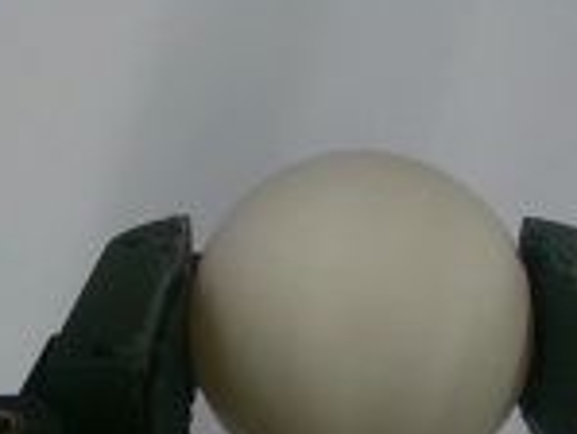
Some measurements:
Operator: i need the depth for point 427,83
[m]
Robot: 0.306 m
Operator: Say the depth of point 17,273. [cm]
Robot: 33.2 cm
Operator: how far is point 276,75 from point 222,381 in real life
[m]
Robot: 0.252 m
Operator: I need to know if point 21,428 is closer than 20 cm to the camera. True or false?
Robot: true
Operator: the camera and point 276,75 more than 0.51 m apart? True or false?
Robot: false
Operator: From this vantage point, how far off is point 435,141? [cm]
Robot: 29.9 cm
